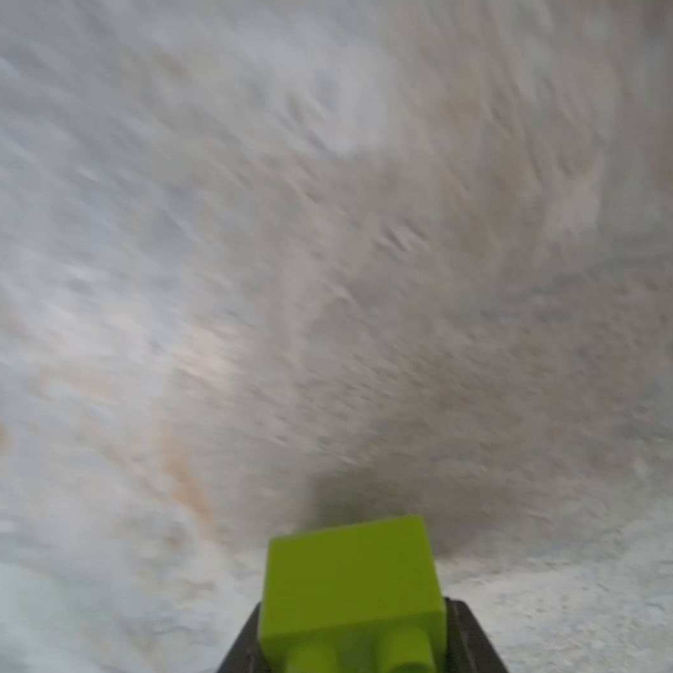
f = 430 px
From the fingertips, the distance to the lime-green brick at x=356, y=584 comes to 0.02 m.
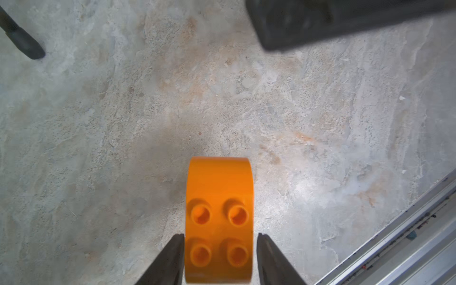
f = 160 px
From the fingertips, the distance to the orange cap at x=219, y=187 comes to 0.04 m.
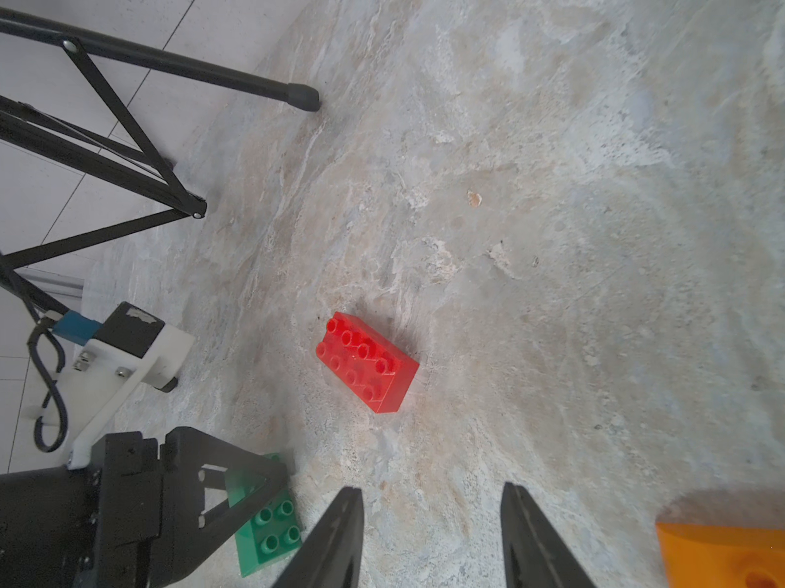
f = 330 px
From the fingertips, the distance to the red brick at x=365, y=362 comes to 0.11 m.
